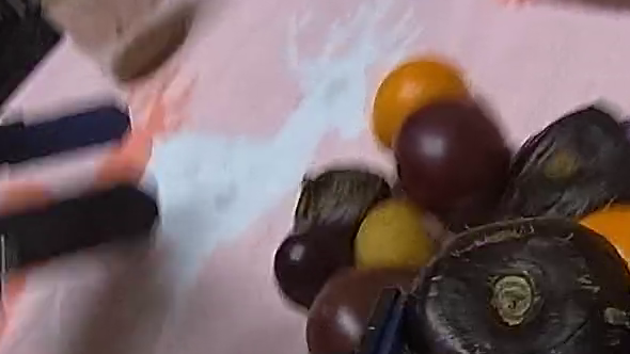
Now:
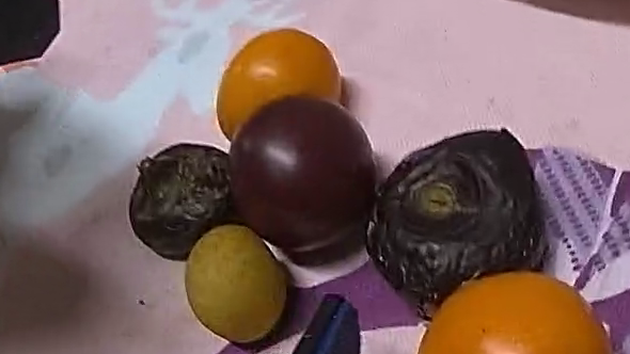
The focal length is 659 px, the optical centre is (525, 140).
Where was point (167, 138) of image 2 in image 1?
[323, 161]
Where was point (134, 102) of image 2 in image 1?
[290, 140]
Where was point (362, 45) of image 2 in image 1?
[480, 64]
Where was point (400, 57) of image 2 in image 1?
[511, 68]
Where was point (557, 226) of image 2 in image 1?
out of view
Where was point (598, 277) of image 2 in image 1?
out of view
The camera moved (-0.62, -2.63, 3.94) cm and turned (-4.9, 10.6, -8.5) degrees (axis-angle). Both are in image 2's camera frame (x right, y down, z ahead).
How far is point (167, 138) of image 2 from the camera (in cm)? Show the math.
Same point in image 1: (323, 161)
Lens distortion: too large to triangulate
Depth: about 19.0 cm
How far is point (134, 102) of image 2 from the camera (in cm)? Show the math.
Same point in image 1: (290, 140)
Lens distortion: too large to triangulate
Depth: about 20.1 cm
